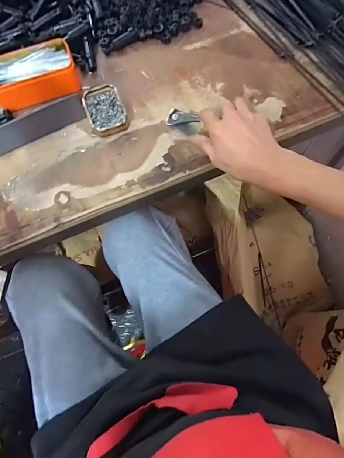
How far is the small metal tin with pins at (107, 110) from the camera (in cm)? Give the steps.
Edge pixels: (97, 86), (113, 134)
Physical size ≈ 8.4 cm
Apparent size = √((113 − 97)² + (134 − 86)²) = 51 px
Focal length ≈ 290 px
Depth = focal length × physical size ÷ apparent size = 290 × 8.4 ÷ 51 = 47.8 cm
